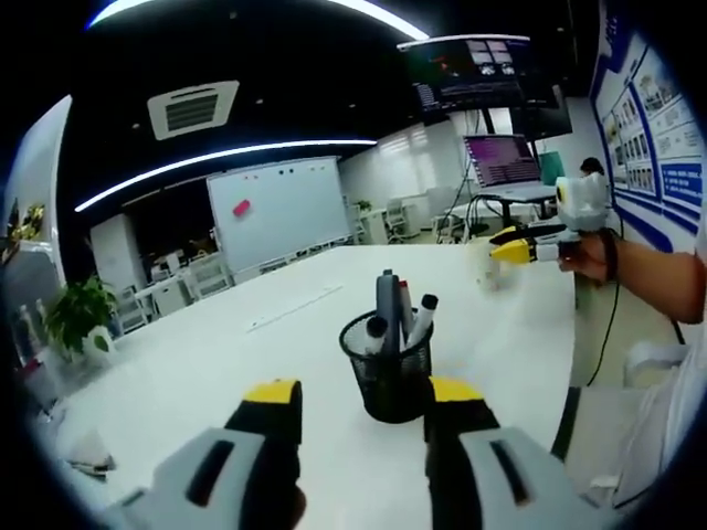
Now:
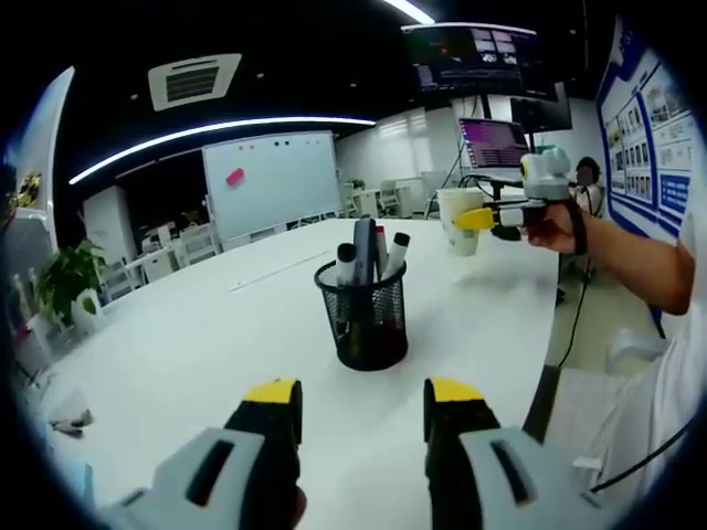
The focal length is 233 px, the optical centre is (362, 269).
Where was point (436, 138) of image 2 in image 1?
[438, 153]
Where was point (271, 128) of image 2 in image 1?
[273, 154]
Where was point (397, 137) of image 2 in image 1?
[399, 155]
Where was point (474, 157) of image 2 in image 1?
[481, 175]
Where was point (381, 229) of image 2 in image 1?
[404, 283]
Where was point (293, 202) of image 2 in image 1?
[302, 231]
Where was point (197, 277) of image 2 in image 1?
[210, 314]
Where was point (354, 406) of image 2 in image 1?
[386, 460]
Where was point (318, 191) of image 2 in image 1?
[326, 218]
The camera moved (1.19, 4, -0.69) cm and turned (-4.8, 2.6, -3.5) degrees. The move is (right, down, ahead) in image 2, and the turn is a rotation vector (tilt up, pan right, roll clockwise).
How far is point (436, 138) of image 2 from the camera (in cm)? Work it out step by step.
Same point in image 1: (438, 153)
Lens distortion: too large to triangulate
Depth ≈ 421.4 cm
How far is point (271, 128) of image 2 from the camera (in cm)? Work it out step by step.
Same point in image 1: (273, 154)
Lens distortion: too large to triangulate
Depth ≈ 427.6 cm
